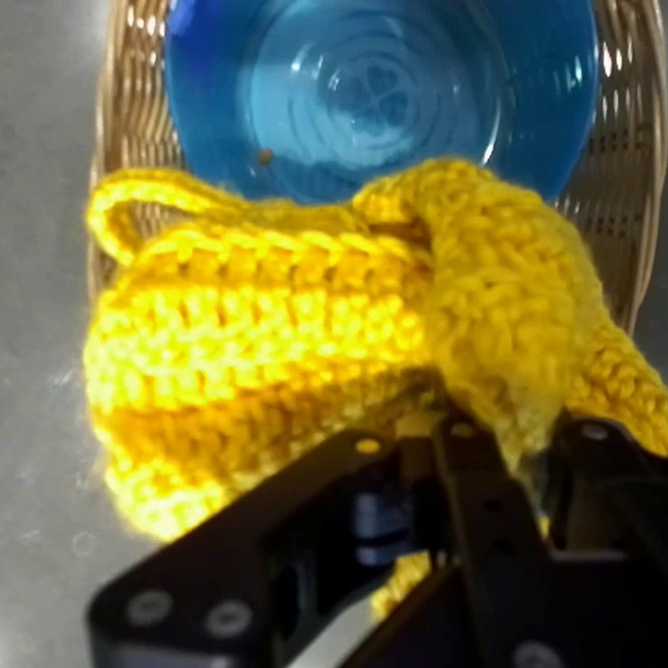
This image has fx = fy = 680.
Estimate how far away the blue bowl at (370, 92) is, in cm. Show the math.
True size ≈ 14.0 cm
Edges: (169, 102), (596, 102)
Apparent size = 596 - 169 = 427 px
Depth = focal length × true size / apparent size = 680 × 14.0 / 427 = 22.3 cm
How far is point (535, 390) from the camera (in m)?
0.13
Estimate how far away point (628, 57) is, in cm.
23.8
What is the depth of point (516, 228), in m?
0.14
